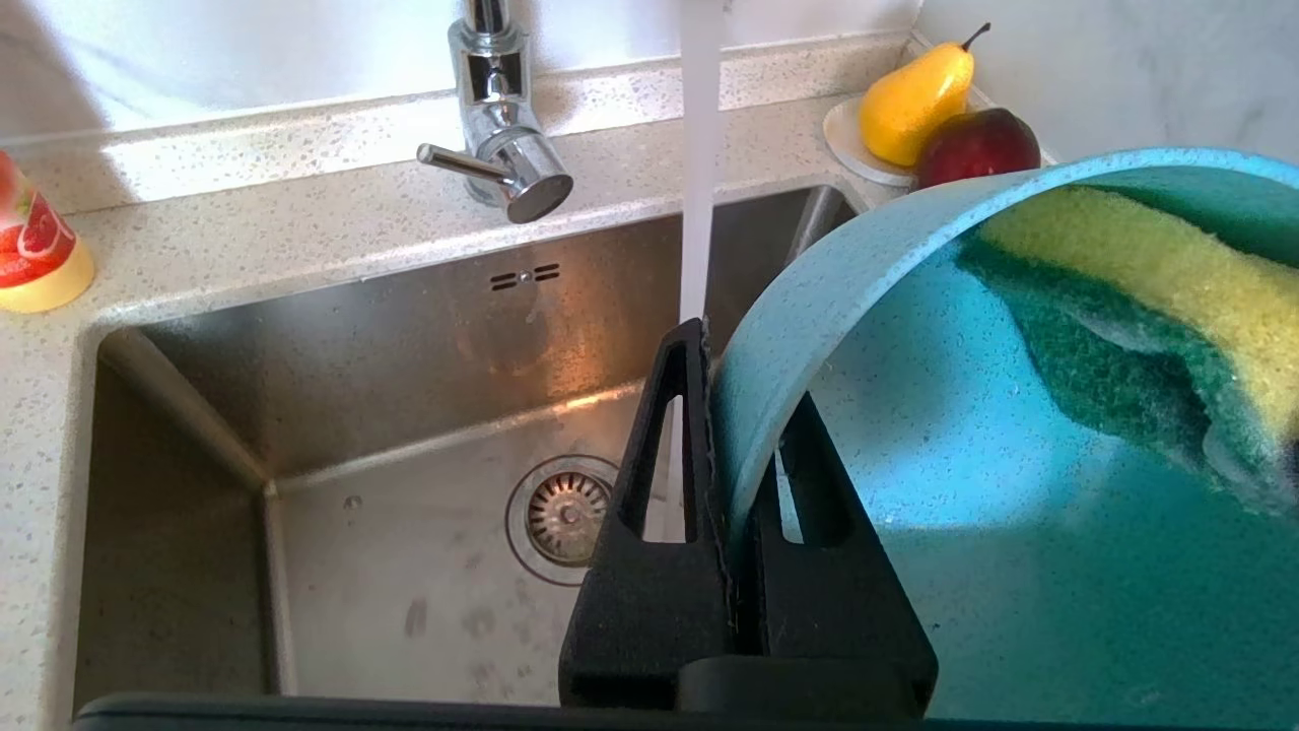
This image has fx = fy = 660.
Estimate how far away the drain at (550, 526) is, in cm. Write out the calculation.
True size: about 10.6 cm
Endpoints: (535, 574), (575, 454)
Size in the image = sqrt((575 - 535)^2 + (574 - 454)^2) = 126 px
Depth = focal length * true size / size in the image = 660 * 10.6 / 126 = 55.5 cm
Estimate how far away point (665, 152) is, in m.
0.499
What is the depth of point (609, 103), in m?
0.497
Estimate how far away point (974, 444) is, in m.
0.186
